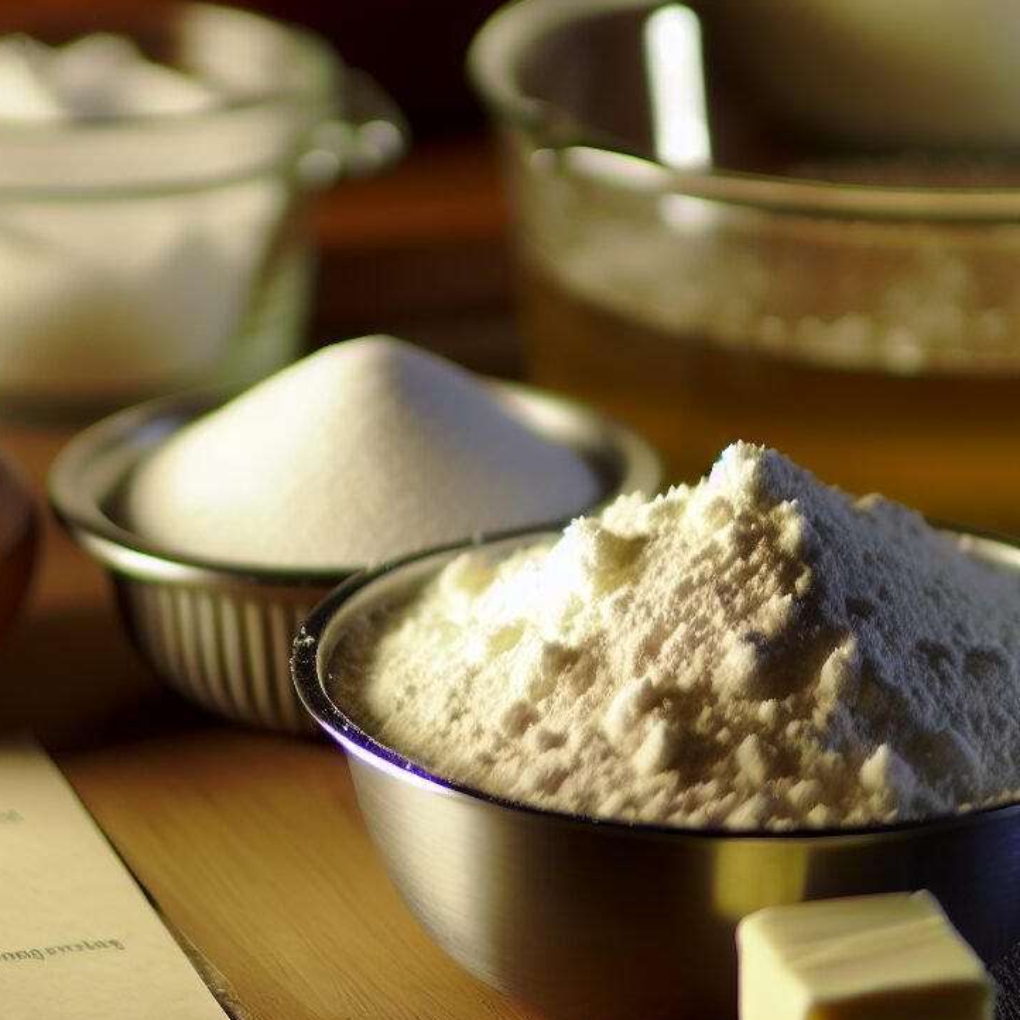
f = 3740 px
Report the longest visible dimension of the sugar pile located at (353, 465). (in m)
Best guess, 0.067 m.
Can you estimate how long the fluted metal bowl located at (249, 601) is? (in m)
0.083 m end to end.
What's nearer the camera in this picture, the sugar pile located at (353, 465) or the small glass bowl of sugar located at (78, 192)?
The sugar pile, I think.
